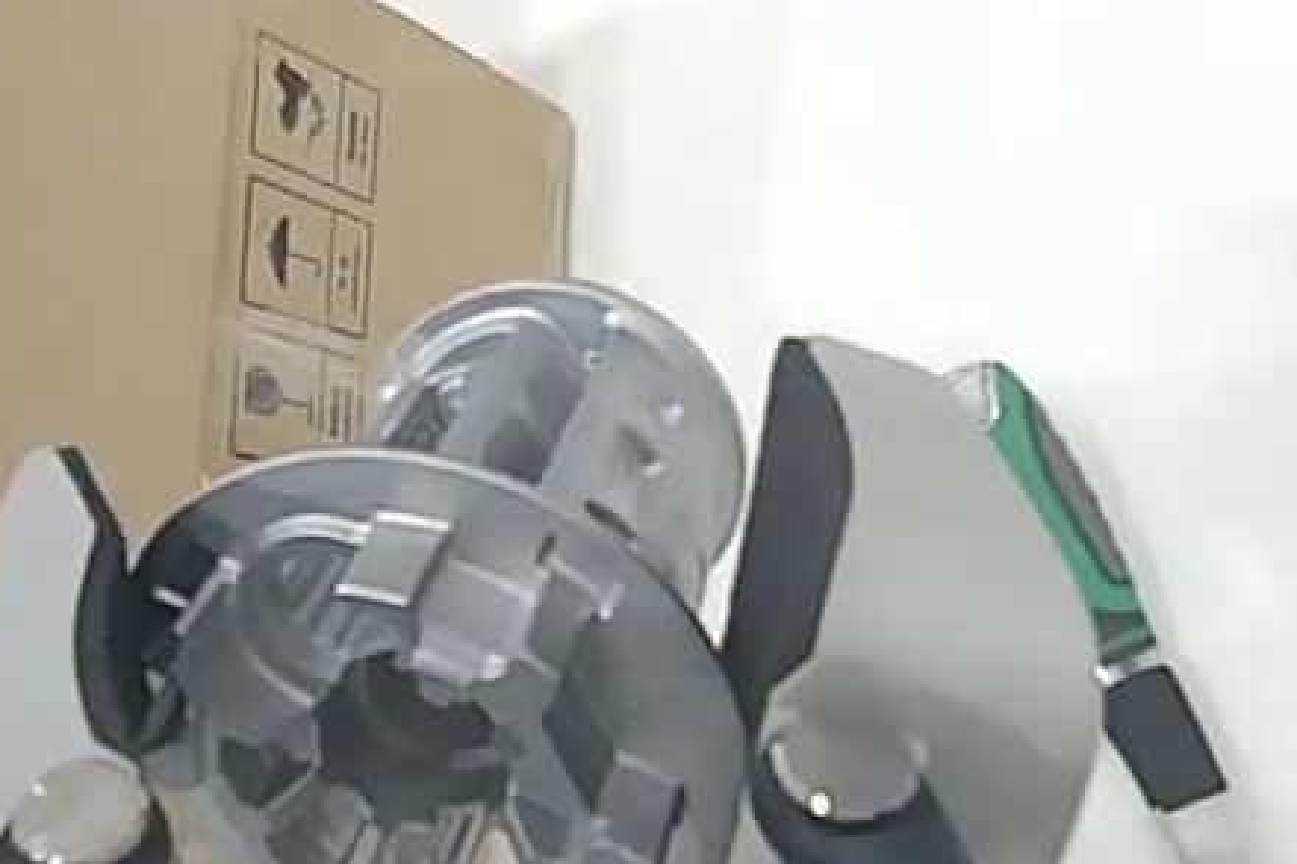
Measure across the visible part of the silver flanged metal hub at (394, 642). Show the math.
Real size ≈ 4.2 cm
Endpoints: (166, 642), (708, 642)
Size in pixels = 708 - 166 = 542 px
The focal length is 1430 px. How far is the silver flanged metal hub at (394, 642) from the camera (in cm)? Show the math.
Distance from the camera = focal length × real size / size in pixels = 1430 × 4.2 / 542 = 11.1 cm
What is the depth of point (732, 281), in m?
0.443
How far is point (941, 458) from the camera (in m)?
0.107
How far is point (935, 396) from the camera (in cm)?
11.3
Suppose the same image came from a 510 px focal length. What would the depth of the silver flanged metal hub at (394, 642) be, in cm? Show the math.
Distance from the camera = focal length × real size / size in pixels = 510 × 4.2 / 542 = 4.0 cm
